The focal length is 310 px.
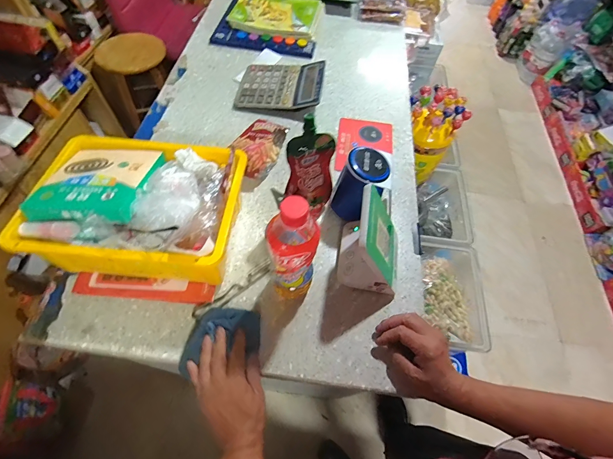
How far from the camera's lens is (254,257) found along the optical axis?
53.0cm

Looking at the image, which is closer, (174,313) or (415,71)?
(174,313)

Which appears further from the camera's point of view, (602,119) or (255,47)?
(602,119)

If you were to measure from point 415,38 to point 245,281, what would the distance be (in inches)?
53.31

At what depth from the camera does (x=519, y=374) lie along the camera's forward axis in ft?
4.683

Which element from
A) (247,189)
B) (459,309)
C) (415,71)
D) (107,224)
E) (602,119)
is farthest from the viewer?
(602,119)

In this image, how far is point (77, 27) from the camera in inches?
51.97

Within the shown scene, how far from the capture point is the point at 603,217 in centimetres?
172.5

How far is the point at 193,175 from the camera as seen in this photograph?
0.453 metres

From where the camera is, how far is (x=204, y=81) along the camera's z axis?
2.557 feet

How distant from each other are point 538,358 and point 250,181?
5.357ft

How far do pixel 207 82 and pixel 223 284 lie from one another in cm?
54.5

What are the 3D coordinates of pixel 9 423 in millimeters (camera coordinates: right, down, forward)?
(-942, 617, 986)

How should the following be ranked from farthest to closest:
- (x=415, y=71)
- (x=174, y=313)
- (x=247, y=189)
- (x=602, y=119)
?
(x=602, y=119)
(x=415, y=71)
(x=247, y=189)
(x=174, y=313)

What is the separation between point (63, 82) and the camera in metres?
1.174

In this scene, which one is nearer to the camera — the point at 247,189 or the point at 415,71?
the point at 247,189

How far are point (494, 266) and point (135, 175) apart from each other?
1.645m

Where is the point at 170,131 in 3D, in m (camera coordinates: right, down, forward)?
(-0.295, -0.212, 0.674)

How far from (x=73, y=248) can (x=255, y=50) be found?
702mm

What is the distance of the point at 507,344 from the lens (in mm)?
1477

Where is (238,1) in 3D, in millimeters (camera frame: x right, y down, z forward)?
(-207, -700, 952)

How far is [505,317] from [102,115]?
2141mm

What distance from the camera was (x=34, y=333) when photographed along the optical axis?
458 mm
